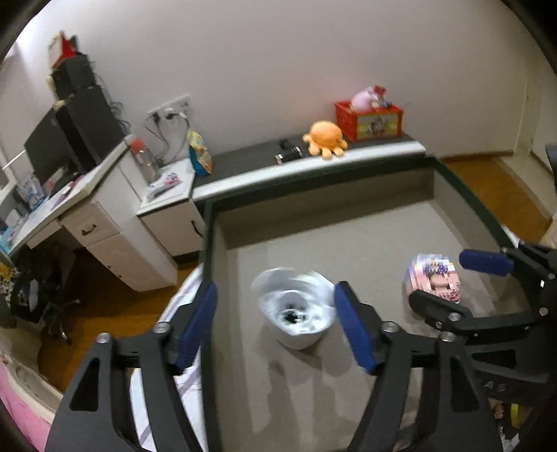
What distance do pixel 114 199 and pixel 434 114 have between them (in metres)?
1.968

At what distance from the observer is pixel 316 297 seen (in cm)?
13.9

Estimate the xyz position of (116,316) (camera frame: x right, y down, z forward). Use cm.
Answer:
(-96.5, 54.1, 98.2)

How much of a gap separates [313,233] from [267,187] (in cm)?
7.0

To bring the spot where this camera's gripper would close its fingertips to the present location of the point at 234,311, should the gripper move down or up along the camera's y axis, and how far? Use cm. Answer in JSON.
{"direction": "down", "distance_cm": 4.1}

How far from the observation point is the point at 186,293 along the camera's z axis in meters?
0.214

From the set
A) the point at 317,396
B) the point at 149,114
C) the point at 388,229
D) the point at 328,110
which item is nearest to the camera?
the point at 317,396

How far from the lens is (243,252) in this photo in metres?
0.232

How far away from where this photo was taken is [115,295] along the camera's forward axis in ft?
3.591

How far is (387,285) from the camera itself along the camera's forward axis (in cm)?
17.3

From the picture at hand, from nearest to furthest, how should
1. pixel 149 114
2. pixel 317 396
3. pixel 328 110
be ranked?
pixel 317 396
pixel 149 114
pixel 328 110

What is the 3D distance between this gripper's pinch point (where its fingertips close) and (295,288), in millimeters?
23

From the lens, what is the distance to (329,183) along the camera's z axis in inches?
8.52

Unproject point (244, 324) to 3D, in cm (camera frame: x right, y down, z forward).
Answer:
(-2.6, 8.5, 17.8)

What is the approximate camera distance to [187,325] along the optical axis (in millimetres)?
77

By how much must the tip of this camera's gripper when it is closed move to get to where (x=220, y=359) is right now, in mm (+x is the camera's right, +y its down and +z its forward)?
(-38, 61, 2)

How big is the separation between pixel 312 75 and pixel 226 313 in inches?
44.23

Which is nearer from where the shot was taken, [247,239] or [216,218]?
[216,218]

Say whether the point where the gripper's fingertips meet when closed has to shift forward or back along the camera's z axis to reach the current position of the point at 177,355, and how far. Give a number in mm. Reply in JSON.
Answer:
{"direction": "back", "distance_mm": 68}

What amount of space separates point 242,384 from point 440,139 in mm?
1881

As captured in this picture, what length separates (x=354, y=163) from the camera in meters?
0.852

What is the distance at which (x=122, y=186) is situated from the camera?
790 millimetres

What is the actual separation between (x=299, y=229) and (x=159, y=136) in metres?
1.090

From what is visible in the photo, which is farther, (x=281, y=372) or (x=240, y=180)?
(x=240, y=180)

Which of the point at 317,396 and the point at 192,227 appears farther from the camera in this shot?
the point at 192,227

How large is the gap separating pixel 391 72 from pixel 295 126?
699 millimetres

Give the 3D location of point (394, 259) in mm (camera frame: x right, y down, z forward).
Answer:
(121, 30, 189)
